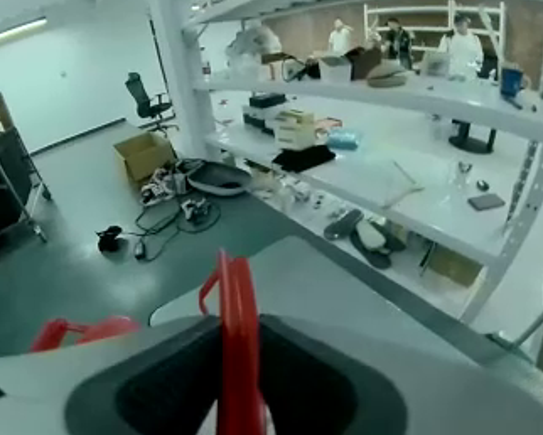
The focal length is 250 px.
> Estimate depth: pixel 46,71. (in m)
3.085 meters
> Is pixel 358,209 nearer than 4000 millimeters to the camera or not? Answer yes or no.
yes
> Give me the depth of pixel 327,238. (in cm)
142.1 centimeters
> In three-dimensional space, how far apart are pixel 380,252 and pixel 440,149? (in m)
2.160 meters
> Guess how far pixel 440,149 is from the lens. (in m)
2.617 meters
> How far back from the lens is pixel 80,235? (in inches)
57.9 inches
